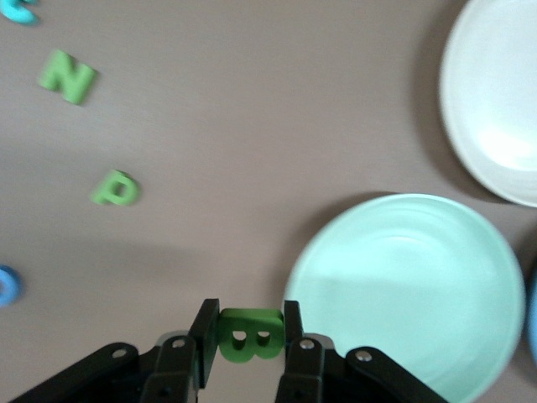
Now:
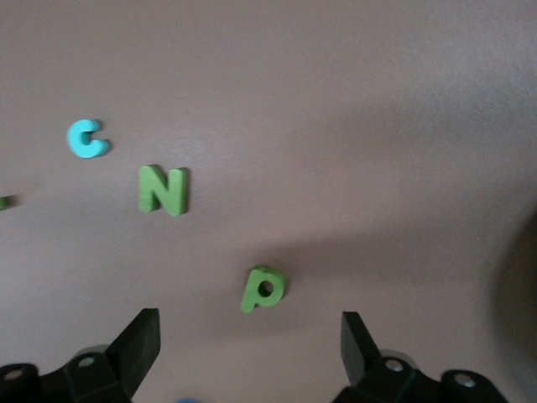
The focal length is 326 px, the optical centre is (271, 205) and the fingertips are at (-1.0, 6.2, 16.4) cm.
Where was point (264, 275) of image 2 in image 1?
[121, 177]
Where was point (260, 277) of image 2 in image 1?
[116, 177]
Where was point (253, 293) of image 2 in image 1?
[105, 188]
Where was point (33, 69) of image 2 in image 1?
out of view
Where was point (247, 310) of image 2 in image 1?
[94, 200]
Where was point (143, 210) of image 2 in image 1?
[42, 84]
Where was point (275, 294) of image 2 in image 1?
[124, 197]
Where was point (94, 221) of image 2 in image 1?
out of view
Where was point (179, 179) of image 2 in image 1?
[86, 75]
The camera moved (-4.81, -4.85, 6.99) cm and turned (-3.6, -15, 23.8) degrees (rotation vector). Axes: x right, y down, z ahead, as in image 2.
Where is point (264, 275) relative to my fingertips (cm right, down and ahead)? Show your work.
In image 1: (121, 177)
Lens distortion: small
Corrected for the turn = (121, 177) rotated by (3.6, 15, -23.8) degrees = (210, 201)
Disparity in y = 201 − 275 = -74 px
Pixels from centre = 201 − 205 = -4 px
Depth = (focal length × move down − pixels from centre × move ahead) / disparity = (326 × (-4.85) − (-4) × 6.99) / (-74) = (-1581.1 − (-27.96)) / (-74) = -1553.14 / (-74) = 21.0 cm
Right of the camera = (x − centre x) × depth / focal length = (264 − 271) × 21.0 / 326 = -0.5 cm
Down from the camera = (y − centre y) × depth / focal length = (275 − 205) × 21.0 / 326 = 4.5 cm
From the fingertips = (right, down, depth) − fingertips = (-0.5, 4.5, 21.0) − (-1.0, 6.2, 16.4) = (0.5, -1.7, 4.6) cm
Is that point where the fingertips would close? no
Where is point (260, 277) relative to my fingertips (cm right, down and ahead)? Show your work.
In image 1: (116, 177)
Lens distortion: small
Corrected for the turn = (116, 177) rotated by (3.6, 15, -23.8) degrees = (206, 203)
Disparity in y = 203 − 277 = -74 px
Pixels from centre = 203 − 205 = -2 px
Depth = (focal length × move down − pixels from centre × move ahead) / disparity = (326 × (-4.85) − (-2) × 6.99) / (-74) = (-1581.1 − (-13.98)) / (-74) = -1567.12 / (-74) = 21.2 cm
Right of the camera = (x − centre x) × depth / focal length = (260 − 271) × 21.2 / 326 = -0.7 cm
Down from the camera = (y − centre y) × depth / focal length = (277 − 205) × 21.2 / 326 = 4.7 cm
From the fingertips = (right, down, depth) − fingertips = (-0.7, 4.7, 21.2) − (-1.0, 6.2, 16.4) = (0.3, -1.5, 4.8) cm
Is that point where the fingertips would close? no
